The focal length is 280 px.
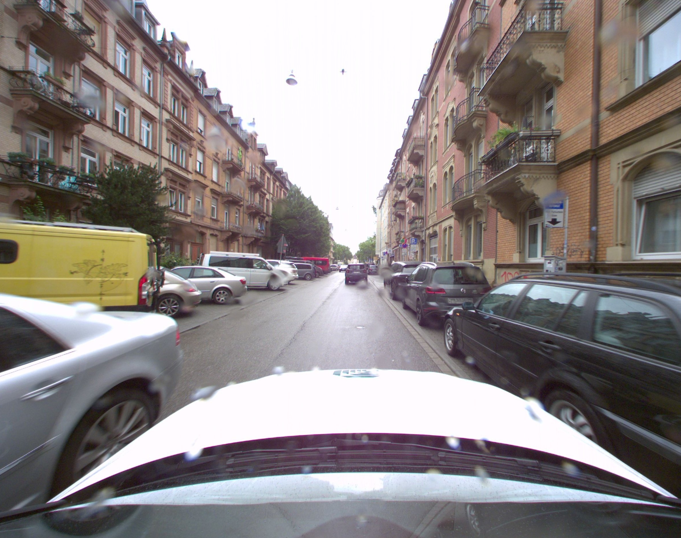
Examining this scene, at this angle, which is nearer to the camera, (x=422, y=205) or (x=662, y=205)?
(x=662, y=205)

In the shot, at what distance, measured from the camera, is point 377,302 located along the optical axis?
1119 cm

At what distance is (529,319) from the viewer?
2.85 meters

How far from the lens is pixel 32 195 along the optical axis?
39.7 feet

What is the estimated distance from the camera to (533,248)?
9059 mm

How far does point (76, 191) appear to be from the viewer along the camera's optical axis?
14.0m

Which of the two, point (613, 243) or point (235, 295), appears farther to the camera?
point (235, 295)

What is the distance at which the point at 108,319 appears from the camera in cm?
211

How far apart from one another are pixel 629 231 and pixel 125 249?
10.1 m

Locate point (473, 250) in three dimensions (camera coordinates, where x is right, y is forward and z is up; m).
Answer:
(6.29, 12.91, 0.89)

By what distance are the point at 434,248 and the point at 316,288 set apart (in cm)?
950

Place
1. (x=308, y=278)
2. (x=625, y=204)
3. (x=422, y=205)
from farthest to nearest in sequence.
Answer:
1. (x=308, y=278)
2. (x=422, y=205)
3. (x=625, y=204)

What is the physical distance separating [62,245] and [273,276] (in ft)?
37.9

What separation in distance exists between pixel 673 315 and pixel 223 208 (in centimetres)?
3266

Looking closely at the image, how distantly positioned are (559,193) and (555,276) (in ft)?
19.8

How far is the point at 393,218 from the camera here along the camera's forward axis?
4393cm

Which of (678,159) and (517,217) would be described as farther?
(517,217)

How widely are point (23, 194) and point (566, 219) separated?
64.2 feet

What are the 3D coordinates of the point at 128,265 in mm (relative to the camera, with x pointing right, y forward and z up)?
(-3821, 5210, 68)

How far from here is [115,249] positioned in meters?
5.14

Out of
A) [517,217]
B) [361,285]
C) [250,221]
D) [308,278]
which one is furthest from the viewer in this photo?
[250,221]

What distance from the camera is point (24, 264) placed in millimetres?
4572

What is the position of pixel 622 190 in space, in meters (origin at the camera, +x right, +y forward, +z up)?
(6.07, 5.72, 1.67)
